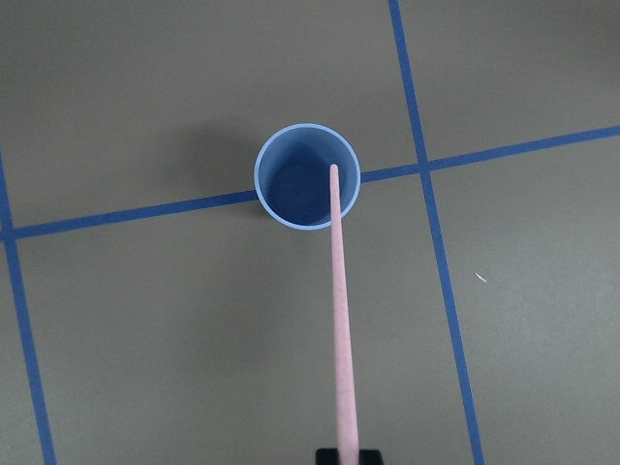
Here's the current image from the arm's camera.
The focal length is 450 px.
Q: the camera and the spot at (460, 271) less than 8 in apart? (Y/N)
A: N
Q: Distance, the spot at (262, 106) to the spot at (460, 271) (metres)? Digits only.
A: 0.254
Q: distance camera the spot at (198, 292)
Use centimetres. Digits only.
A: 42.0
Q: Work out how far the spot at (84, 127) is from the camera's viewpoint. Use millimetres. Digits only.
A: 413
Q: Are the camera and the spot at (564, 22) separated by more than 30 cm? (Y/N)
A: Y
